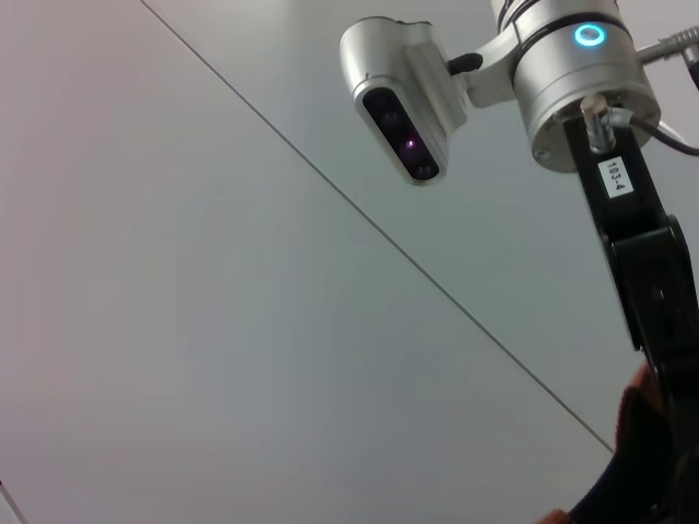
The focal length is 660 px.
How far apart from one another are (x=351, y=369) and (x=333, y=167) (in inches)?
7.83

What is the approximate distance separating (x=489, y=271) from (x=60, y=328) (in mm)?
372

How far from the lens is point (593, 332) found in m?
0.592

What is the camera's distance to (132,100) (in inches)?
25.53

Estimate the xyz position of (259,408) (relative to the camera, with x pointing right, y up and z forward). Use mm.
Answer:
(-67, -116, 537)

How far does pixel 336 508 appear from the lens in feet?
1.680

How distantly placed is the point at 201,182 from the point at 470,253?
25.7 cm

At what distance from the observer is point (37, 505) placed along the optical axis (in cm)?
49.4

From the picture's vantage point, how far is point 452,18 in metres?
0.736

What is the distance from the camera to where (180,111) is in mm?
649

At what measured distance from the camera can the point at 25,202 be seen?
1.946 ft

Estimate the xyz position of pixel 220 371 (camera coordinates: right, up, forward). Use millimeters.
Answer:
(-100, -88, 547)

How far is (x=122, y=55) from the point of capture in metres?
0.671

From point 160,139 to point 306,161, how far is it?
140 millimetres

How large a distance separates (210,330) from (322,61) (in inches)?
12.14

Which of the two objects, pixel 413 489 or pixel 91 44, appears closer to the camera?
pixel 413 489

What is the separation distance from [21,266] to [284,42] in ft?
1.115

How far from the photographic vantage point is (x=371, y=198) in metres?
0.627

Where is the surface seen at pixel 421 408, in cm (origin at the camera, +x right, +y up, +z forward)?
(6.5, -11.9, 54.9)
